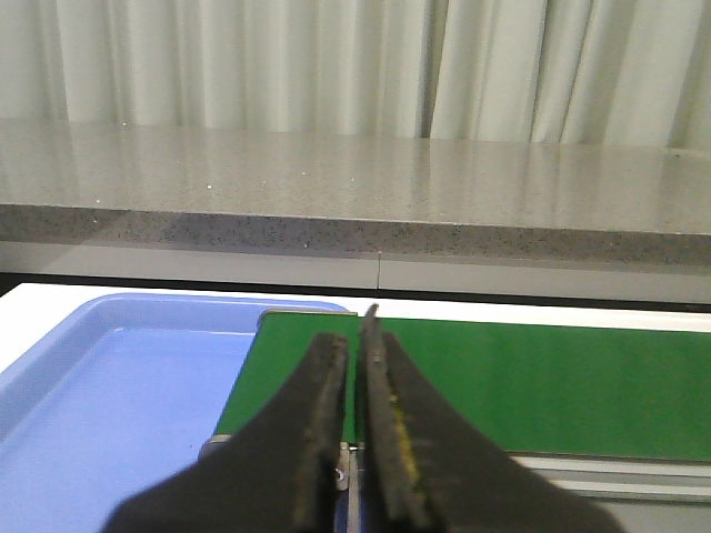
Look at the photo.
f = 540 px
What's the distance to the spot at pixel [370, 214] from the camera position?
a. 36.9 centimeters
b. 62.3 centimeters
b
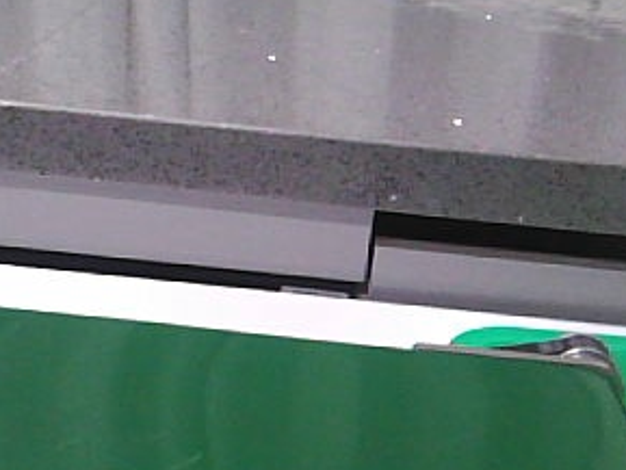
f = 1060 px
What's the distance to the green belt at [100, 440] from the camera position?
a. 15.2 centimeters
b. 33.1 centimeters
b
